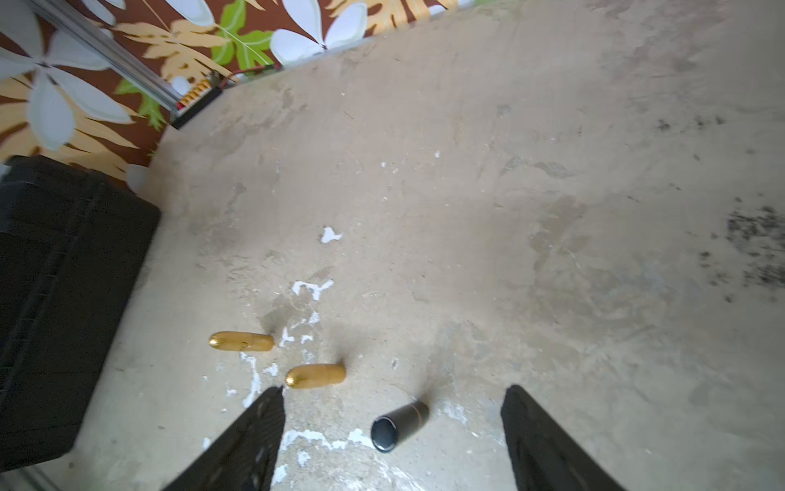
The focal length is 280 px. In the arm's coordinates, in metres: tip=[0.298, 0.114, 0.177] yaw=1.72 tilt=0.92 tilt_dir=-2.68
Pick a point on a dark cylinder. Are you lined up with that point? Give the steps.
Dark cylinder: pixel (393, 426)
Spot straight below the gripper: (466, 383)
Gap right in the picture ≈ -0.037 m
Gap up in the picture ≈ -0.023 m
Picture right, in the arm's axes = (cos(yaw), sin(yaw)) = (cos(1.72), sin(1.72)) = (-0.149, 0.989)
Picture up, in the arm's axes = (-sin(yaw), cos(yaw)) = (-0.989, -0.149)
Move = gap right × picture right + gap up × picture up = -0.037 × (-0.149, 0.989) + (-0.023) × (-0.989, -0.149) = (0.028, -0.033) m
Target = tip + move = (0.298, 0.114) + (0.028, -0.033) = (0.326, 0.081) m
Distance to move = √(0.028² + (-0.033)²) = 0.043 m
Lined up (within 0.02 m)? 0.043 ≥ 0.02, so no
